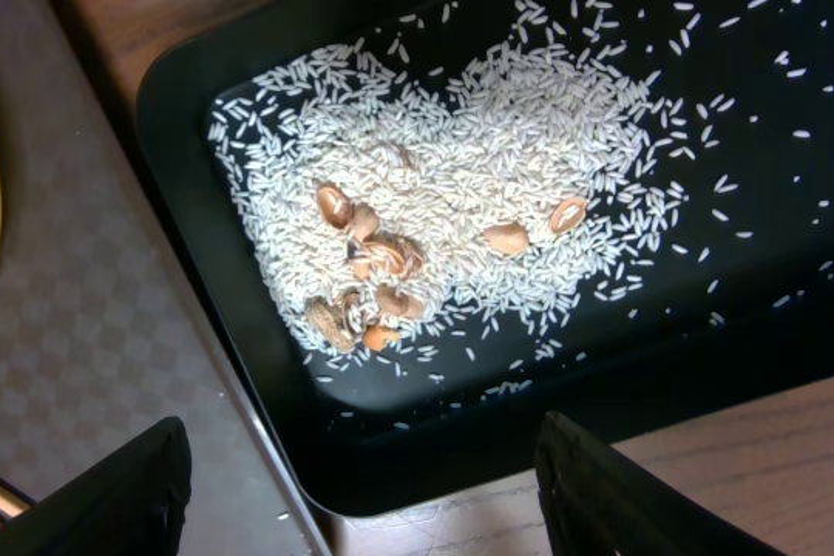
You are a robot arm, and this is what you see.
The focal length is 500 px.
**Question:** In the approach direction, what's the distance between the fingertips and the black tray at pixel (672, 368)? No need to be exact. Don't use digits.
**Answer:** Ten centimetres

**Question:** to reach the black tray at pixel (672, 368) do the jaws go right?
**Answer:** Yes

